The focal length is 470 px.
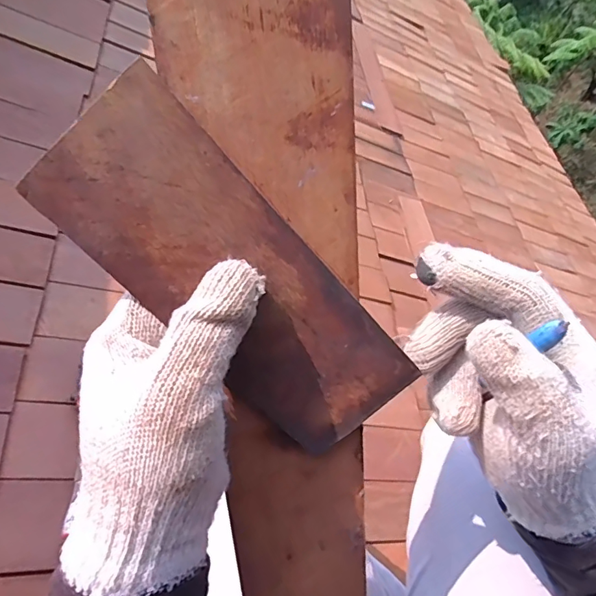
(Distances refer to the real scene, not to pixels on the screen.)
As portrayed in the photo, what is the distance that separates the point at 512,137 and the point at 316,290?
2.054 meters

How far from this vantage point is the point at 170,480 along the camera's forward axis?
0.194 metres

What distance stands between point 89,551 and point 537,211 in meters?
1.724

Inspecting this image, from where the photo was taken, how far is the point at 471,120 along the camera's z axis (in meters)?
1.810

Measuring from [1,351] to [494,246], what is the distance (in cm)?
116.9

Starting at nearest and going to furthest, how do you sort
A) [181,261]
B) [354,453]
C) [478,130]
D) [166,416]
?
[166,416]
[181,261]
[354,453]
[478,130]

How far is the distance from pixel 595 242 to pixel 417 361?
1.815 m

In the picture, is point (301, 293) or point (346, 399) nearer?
point (301, 293)

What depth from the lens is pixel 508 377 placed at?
0.678 ft

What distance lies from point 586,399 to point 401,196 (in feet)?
3.350

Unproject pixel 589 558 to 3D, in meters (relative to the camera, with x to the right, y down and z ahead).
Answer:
(0.160, 0.143, 0.258)

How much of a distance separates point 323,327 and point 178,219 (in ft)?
0.278

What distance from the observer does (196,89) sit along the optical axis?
0.639ft

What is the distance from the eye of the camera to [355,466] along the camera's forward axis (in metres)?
0.270

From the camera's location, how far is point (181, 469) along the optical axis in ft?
0.637

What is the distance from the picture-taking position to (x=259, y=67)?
19.5 cm

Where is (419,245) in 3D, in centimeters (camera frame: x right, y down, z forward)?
(28.2, -12.1, 108.8)

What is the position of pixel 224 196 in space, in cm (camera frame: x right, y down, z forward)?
(-3.2, -4.4, 20.4)

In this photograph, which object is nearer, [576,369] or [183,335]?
[183,335]

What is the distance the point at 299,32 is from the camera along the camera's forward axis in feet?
0.636

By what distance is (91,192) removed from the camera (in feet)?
0.642

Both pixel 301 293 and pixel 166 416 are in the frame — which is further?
pixel 301 293

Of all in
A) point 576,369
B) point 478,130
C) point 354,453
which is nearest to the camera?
point 576,369
